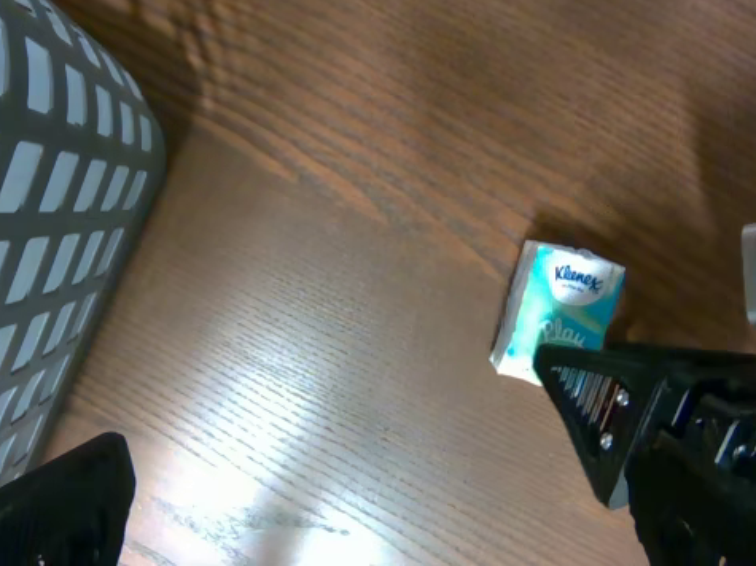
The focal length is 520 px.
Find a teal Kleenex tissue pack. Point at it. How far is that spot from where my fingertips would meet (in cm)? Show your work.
Where the fingertips would meet: pixel (370, 463), depth ≈ 9.5 cm
Teal Kleenex tissue pack: pixel (567, 282), depth ≈ 27.2 cm
Ahead = object depth - fingertip depth = 27.2 - 9.5 = 17.7 cm
Right of the fingertips ≈ 10.2 cm
Down from the fingertips ≈ -3.3 cm
Total distance = sqrt(ahead^2 + right^2 + down^2) = sqrt(17.7^2 + 10.2^2 + (-3.3)^2) = 20.7 cm
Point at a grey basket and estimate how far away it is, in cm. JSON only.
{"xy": [15, 161], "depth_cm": 15.6}
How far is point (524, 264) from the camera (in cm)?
28.4
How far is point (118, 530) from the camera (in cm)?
9.5
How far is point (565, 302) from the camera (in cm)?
27.3
